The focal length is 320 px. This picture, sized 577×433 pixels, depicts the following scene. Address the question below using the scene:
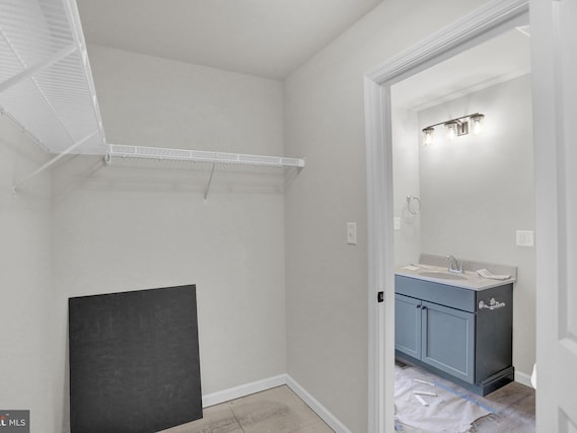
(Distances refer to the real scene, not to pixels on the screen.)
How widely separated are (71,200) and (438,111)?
3.30 m

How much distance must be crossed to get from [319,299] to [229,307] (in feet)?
2.28

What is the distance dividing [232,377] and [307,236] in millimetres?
1198

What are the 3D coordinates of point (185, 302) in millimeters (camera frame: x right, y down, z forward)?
(-715, 594, 2226)

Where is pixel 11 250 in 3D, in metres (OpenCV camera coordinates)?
(-1.02, 0.13, 1.17)

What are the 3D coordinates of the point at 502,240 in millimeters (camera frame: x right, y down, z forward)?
(1825, 207, 2793)

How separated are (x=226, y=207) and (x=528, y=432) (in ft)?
8.05

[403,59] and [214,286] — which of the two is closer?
[403,59]

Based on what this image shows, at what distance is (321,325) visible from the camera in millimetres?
2195

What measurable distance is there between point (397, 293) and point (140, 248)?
89.6 inches

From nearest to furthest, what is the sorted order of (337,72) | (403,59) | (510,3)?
(510,3) → (403,59) → (337,72)

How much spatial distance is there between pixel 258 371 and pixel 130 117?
2057 millimetres

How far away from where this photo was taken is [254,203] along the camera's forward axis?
250 centimetres

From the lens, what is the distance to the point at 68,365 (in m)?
1.93

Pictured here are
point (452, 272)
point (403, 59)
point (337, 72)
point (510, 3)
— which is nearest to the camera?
point (510, 3)

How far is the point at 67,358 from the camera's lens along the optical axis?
1.93 meters

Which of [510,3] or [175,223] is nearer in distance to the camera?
[510,3]

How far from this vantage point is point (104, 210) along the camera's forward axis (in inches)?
80.1

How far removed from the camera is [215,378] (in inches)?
92.6

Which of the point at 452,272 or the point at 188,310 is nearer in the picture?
the point at 188,310

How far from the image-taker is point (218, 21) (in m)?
1.78

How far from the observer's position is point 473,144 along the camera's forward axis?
3.04 m

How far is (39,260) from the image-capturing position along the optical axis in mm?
1582
